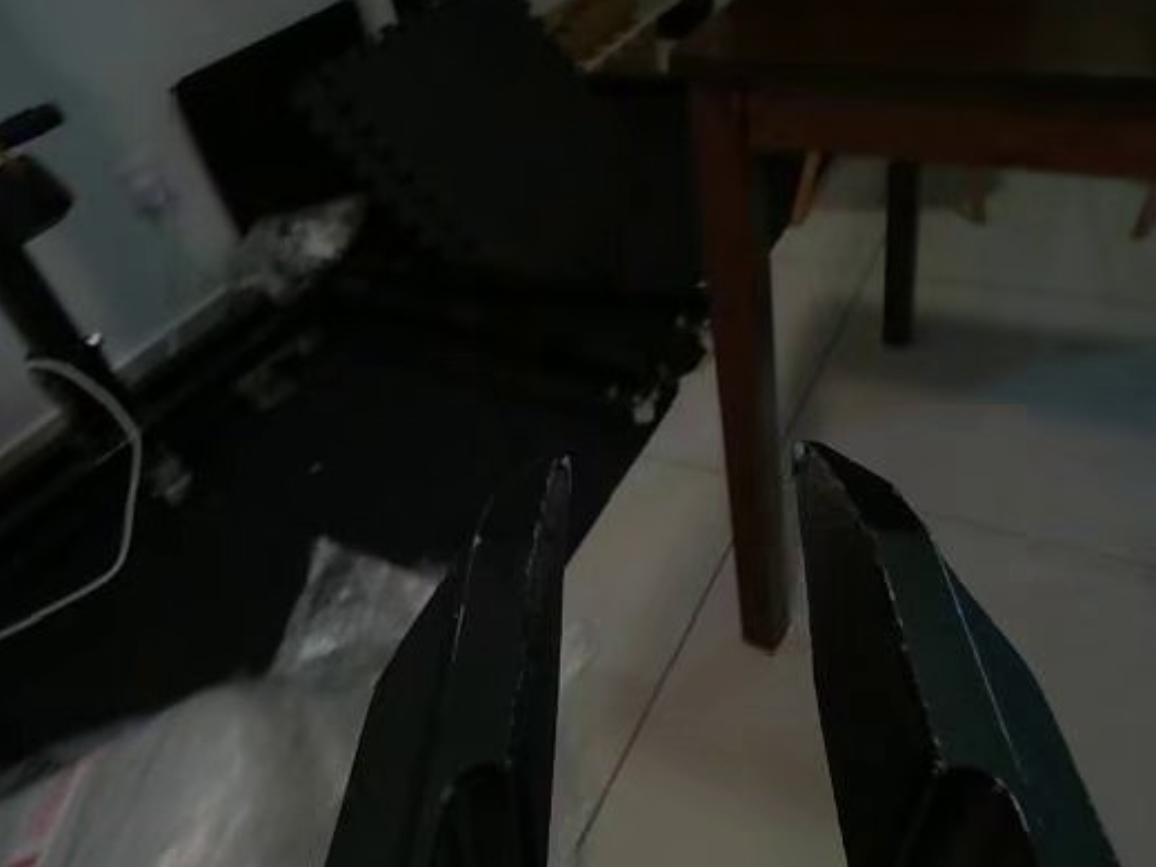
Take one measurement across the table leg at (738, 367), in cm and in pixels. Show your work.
Physical size ≈ 4.9 cm
Opposite edges: (716, 370), (771, 365)
Size in pixels = √((771 - 716)² + (370 - 365)²) = 55 px
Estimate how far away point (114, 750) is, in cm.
72.2
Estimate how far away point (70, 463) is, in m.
1.300
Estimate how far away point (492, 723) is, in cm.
7.0
